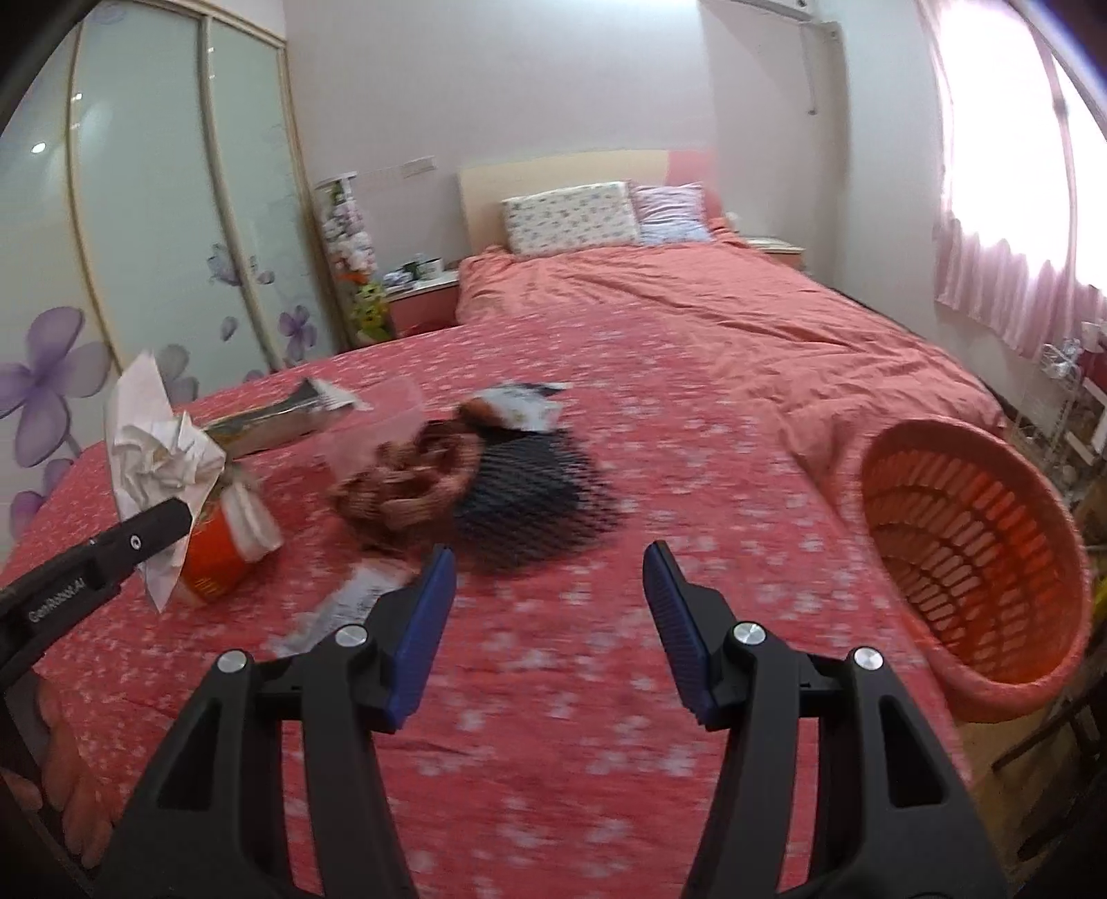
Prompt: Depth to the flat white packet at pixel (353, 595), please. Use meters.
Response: ~0.183 m

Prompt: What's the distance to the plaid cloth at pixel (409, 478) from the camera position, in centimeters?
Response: ~20.6 cm

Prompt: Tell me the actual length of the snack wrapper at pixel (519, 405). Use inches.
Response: ~2.8 in

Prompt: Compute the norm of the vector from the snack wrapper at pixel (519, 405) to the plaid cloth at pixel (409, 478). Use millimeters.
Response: ~106 mm

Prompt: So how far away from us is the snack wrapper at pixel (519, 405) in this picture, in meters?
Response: ~0.288 m

